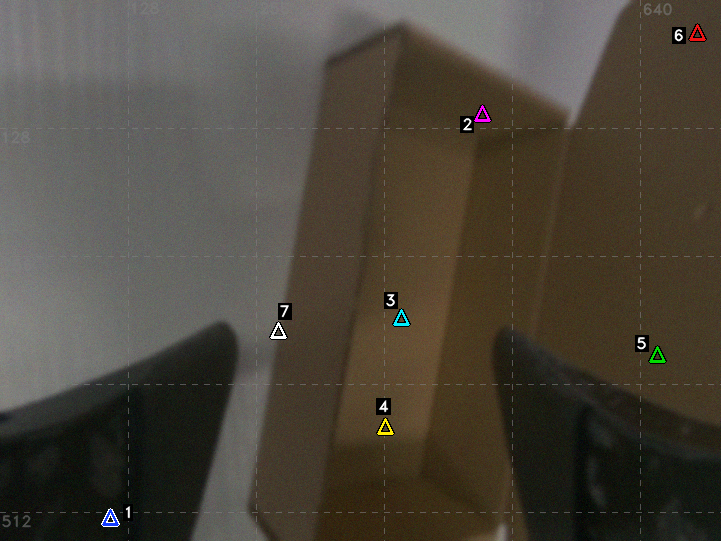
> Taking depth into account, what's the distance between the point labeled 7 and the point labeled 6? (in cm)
18.8 cm.
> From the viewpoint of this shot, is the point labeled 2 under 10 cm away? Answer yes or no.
No.
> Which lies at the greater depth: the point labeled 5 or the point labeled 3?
The point labeled 3.
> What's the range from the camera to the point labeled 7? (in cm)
19.4 cm.
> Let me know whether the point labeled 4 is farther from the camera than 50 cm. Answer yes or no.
No.
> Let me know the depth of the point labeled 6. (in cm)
16.5 cm.
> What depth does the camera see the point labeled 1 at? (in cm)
8.2 cm.
